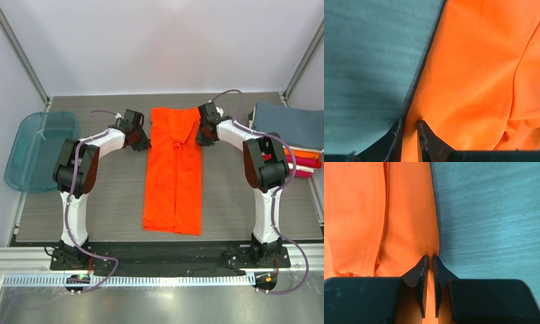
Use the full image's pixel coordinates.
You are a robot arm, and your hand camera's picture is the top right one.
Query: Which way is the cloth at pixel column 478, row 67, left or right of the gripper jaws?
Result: It's right for the cloth at pixel column 478, row 67.
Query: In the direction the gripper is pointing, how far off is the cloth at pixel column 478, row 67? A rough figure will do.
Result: Estimated 4 centimetres.
